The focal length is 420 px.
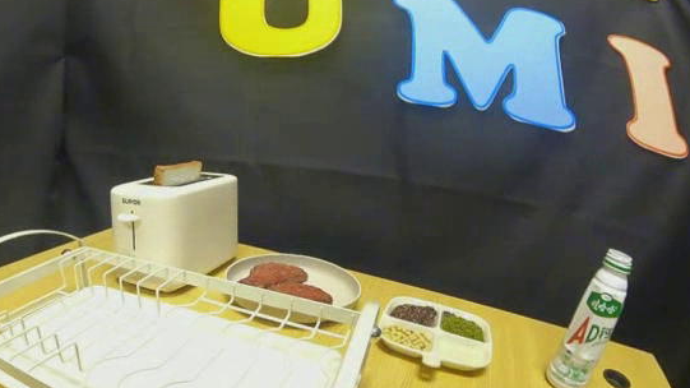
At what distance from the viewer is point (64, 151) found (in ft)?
3.063

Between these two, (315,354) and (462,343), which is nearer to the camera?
(315,354)

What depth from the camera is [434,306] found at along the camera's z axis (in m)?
0.613

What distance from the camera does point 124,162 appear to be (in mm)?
920

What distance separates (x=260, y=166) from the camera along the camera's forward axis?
2.843 feet

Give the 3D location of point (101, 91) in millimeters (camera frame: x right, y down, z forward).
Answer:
(-568, -336, 905)

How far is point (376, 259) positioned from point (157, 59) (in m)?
0.706

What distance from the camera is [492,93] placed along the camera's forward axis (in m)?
0.760

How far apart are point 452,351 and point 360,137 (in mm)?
498

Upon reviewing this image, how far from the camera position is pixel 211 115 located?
0.872 m

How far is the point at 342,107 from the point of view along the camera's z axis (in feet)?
2.702

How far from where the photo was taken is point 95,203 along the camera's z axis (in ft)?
3.113

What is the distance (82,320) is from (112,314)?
0.131 ft

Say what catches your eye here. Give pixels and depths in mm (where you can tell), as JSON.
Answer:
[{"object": "dish rack", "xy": [147, 364], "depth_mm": 335}, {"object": "bottle", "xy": [588, 326]}]

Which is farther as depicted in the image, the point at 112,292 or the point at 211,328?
the point at 112,292

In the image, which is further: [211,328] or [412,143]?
[412,143]

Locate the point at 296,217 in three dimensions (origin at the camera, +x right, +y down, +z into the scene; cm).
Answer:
(-10.0, 5.6, 86.7)

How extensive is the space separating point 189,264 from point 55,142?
0.678m
